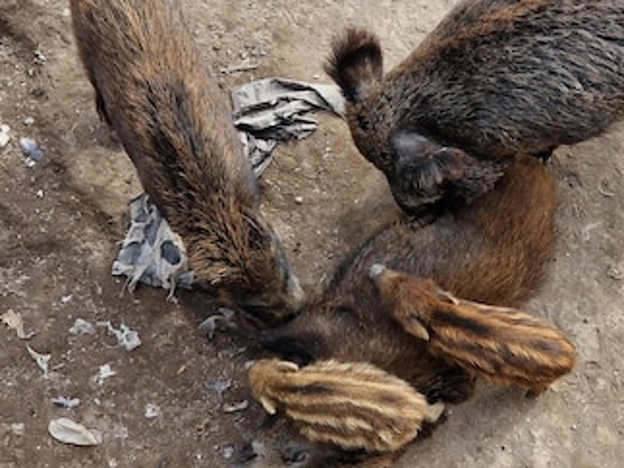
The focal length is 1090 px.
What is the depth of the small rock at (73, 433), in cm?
540.6
